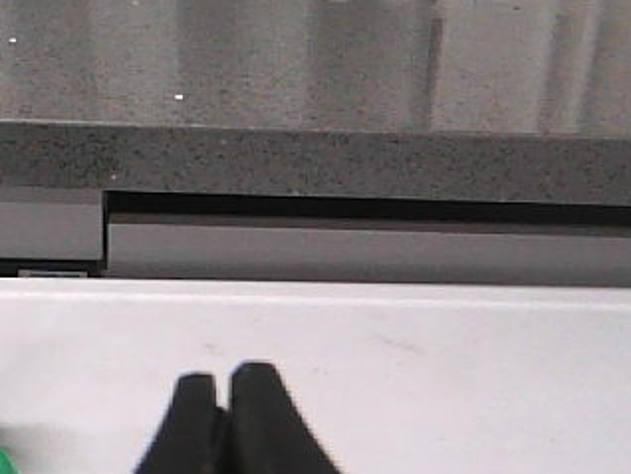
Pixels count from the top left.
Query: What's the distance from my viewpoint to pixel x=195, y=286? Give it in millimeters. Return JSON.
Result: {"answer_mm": 561}
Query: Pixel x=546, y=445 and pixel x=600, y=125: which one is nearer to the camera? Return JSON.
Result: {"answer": "pixel x=546, y=445"}
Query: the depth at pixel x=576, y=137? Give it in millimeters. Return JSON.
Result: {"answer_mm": 549}
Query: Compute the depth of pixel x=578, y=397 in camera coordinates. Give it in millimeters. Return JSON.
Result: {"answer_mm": 501}
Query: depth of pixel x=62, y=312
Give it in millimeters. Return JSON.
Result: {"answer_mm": 524}
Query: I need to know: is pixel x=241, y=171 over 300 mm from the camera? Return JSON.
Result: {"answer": true}
